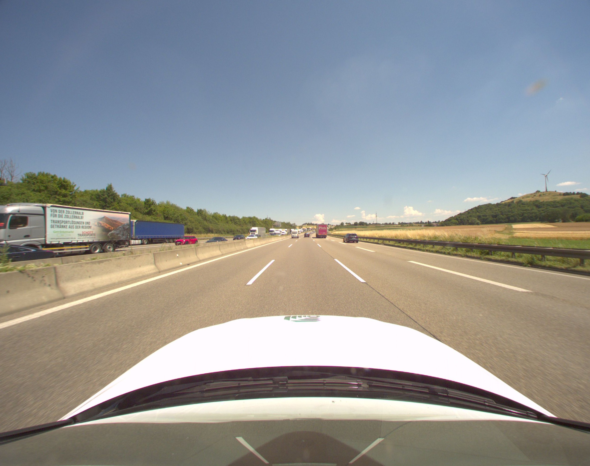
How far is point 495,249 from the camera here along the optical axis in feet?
37.9

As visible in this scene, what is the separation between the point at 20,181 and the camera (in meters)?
42.6

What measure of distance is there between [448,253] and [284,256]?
11.0 metres

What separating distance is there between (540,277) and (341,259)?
7.57 metres

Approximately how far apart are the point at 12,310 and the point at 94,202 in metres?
57.4

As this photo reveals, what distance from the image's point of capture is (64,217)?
16.7m

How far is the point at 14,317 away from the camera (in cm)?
419

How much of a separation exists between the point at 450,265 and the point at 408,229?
2670 cm

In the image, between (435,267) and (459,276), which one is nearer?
(459,276)

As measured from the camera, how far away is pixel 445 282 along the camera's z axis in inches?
263

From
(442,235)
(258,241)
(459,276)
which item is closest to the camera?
(459,276)

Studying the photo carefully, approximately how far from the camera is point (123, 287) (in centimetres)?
643

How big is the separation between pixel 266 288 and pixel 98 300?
12.9ft

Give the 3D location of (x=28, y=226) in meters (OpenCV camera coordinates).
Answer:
(-18.09, -0.37, 14.77)

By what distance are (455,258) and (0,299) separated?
16837 mm

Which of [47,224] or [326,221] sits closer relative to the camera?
[47,224]

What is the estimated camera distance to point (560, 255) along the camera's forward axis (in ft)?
28.4

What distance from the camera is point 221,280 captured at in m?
7.27

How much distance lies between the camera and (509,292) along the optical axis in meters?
5.43

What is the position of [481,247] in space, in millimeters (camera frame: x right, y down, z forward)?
(10311, 899, 12486)

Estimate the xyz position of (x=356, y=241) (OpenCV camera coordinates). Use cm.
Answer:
(823, 142, 3175)

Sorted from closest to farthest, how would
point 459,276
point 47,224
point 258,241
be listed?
point 459,276, point 47,224, point 258,241
